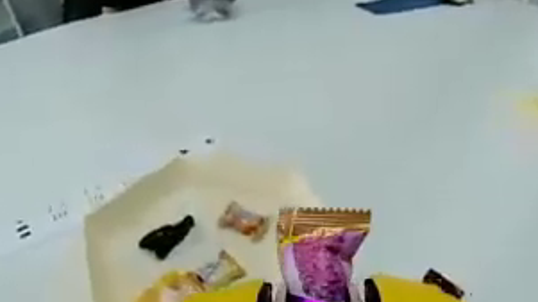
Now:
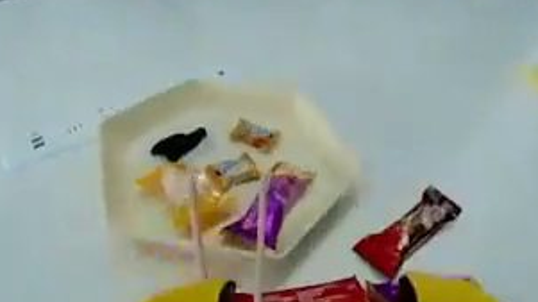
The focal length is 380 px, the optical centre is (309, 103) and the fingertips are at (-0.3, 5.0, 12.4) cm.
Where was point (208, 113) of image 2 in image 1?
[196, 196]
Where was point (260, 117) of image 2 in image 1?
[250, 198]
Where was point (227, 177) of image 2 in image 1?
[211, 283]
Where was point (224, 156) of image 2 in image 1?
[210, 253]
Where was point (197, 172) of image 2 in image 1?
[181, 279]
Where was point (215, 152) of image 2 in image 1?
[203, 245]
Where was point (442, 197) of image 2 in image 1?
[443, 280]
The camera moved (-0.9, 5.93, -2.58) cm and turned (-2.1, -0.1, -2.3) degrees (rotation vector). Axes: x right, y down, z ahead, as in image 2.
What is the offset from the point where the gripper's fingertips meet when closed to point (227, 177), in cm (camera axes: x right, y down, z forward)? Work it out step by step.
In image 1: (211, 283)
Lens distortion: too large to triangulate
Depth ≈ 28.8 cm
Right of the camera ≈ -6.4 cm
Down from the camera ≈ 5.8 cm
From the fingertips = (right, down, depth) - fingertips = (-6.4, 5.8, 28.8) - (-0.3, 5.0, 12.4) = (-6.1, 0.8, 16.4) cm
Between the fingers? no
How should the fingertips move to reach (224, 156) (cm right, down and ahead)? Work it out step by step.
In image 1: (210, 253)
Lens distortion: too large to triangulate
Depth ≈ 32.1 cm
Right of the camera ≈ -7.4 cm
Down from the camera ≈ 4.5 cm
From the fingertips = (right, down, depth) - fingertips = (-7.4, 4.5, 32.1) - (-0.3, 5.0, 12.4) = (-7.1, -0.5, 19.7) cm
Between the fingers? no
